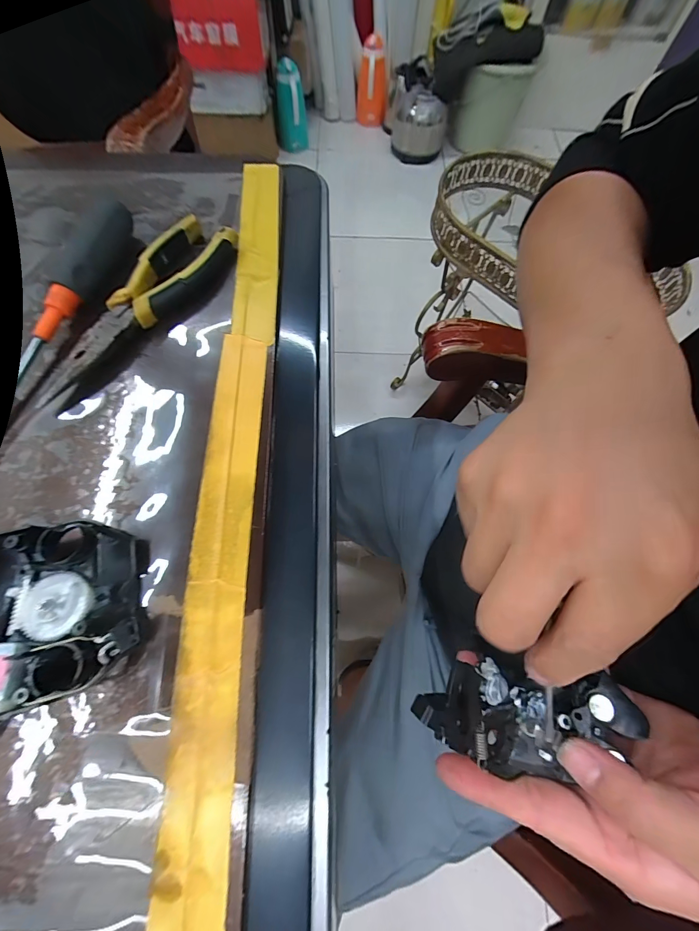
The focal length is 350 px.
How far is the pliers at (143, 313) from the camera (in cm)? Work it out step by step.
Edges: (36, 409), (237, 248)
Real size across the line of sight ≈ 19.9 cm
Size in the image = √((237 − 36)² + (409 − 248)²) = 258 px
Distance from the camera = focal length × real size / size in the image = 350 × 19.9 / 258 = 27.0 cm
